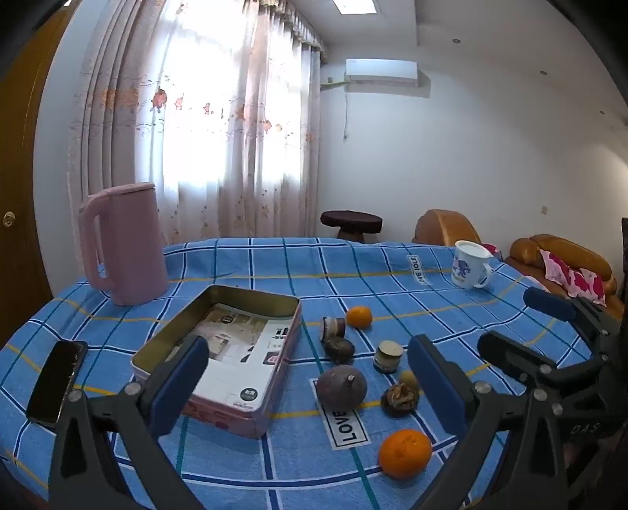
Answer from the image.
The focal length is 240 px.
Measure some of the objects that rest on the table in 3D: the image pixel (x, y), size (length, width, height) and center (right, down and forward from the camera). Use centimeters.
small cylindrical food piece: [388, 355], [3.2, 2.9, 2.7], [9.1, 12.6, 26.8] cm

